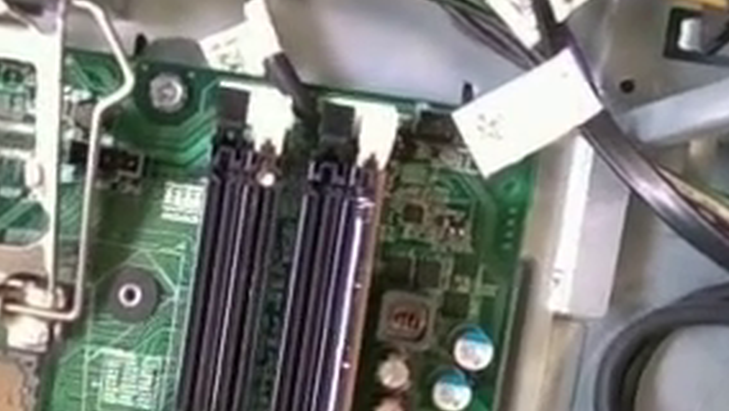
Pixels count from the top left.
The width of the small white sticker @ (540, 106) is 1.3 cm.
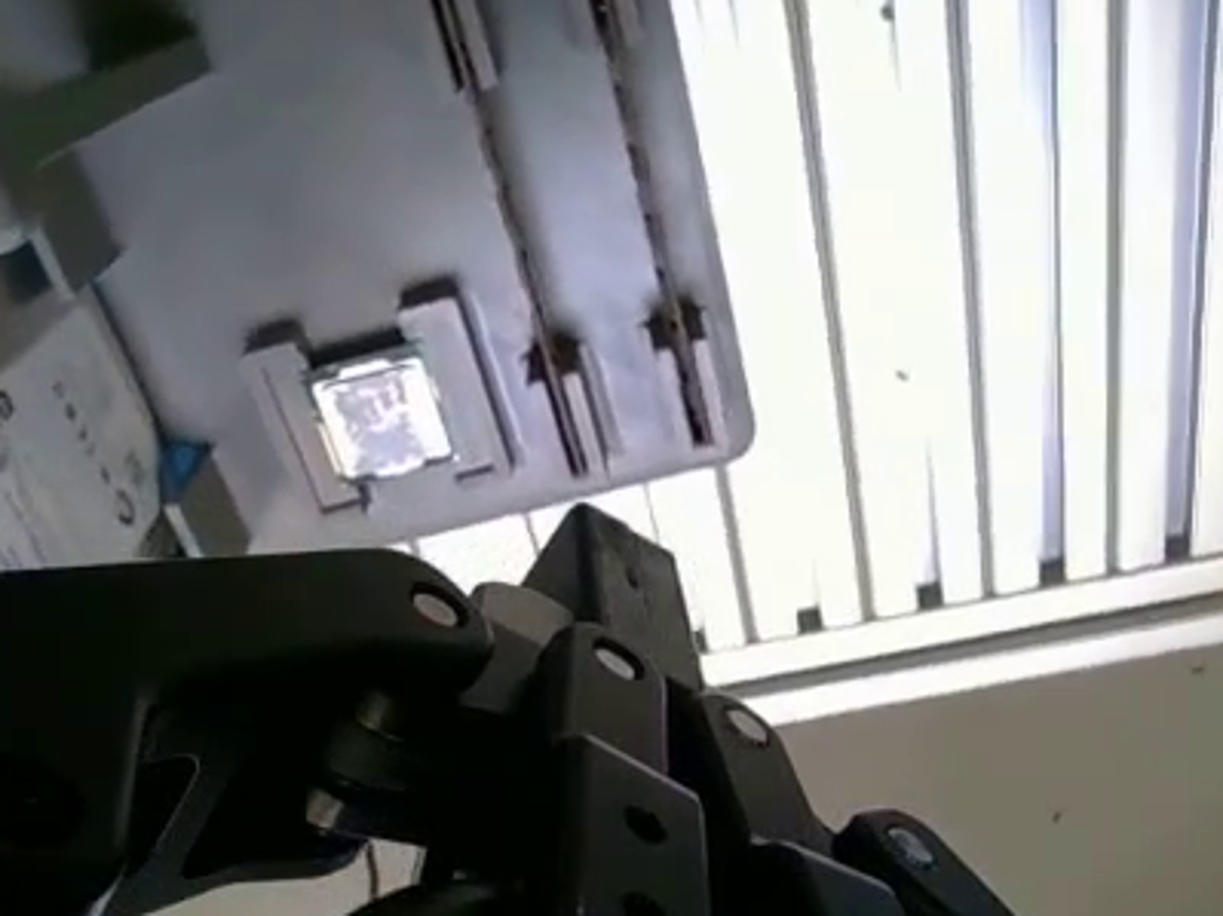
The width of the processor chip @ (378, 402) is 3.4 cm.
